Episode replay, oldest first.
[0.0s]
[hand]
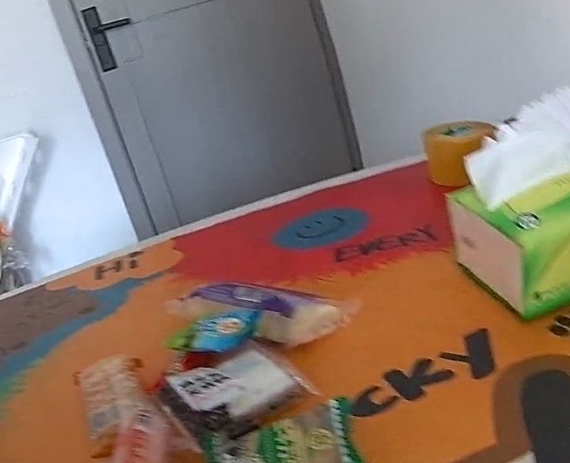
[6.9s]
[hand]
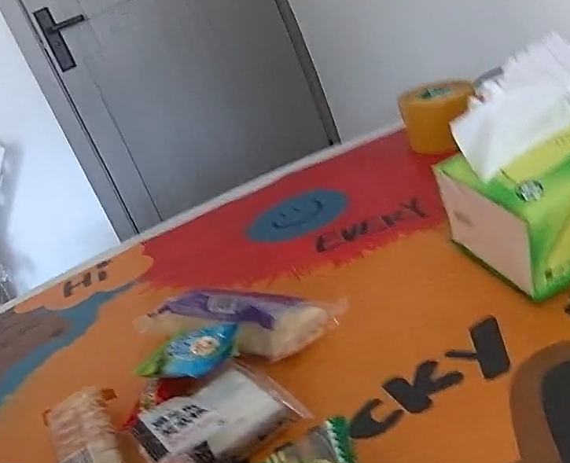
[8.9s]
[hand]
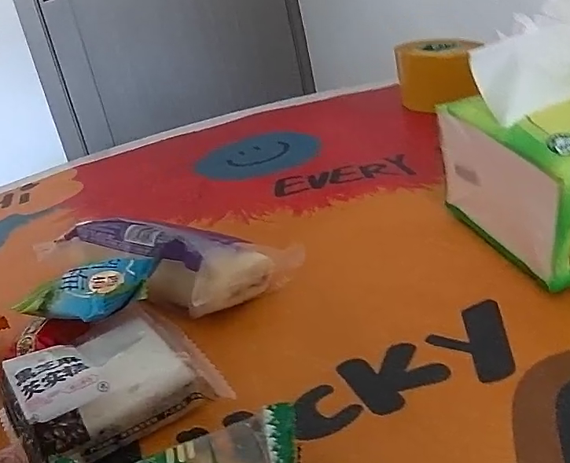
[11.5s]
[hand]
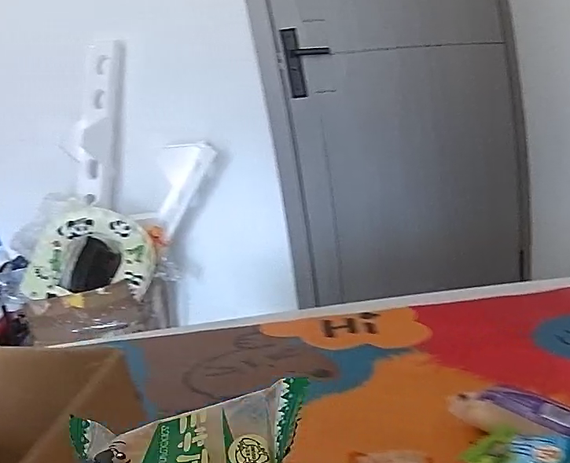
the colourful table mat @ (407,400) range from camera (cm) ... 42
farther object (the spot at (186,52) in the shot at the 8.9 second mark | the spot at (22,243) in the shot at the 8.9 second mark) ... spot at (186,52) in the shot at the 8.9 second mark
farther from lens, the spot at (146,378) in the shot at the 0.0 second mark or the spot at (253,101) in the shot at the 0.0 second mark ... spot at (253,101) in the shot at the 0.0 second mark
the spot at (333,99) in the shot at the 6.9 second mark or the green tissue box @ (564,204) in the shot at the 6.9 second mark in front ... green tissue box @ (564,204) in the shot at the 6.9 second mark
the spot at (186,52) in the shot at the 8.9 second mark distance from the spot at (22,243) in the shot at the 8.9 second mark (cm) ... 161
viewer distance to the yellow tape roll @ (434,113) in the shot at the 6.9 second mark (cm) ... 54
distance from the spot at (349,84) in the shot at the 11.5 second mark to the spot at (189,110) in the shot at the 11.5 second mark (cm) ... 54
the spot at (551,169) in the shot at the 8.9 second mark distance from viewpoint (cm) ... 22
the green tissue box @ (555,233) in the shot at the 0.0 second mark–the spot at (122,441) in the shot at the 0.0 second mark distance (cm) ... 28
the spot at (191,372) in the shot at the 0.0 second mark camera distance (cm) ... 34
